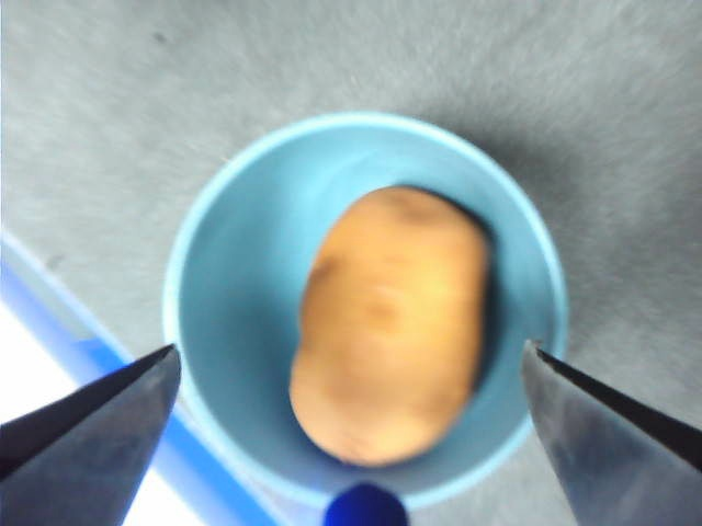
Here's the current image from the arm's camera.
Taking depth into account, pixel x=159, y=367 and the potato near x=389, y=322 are 7 centimetres apart.
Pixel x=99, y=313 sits 22 centimetres from the camera.
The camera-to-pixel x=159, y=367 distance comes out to 10 centimetres.
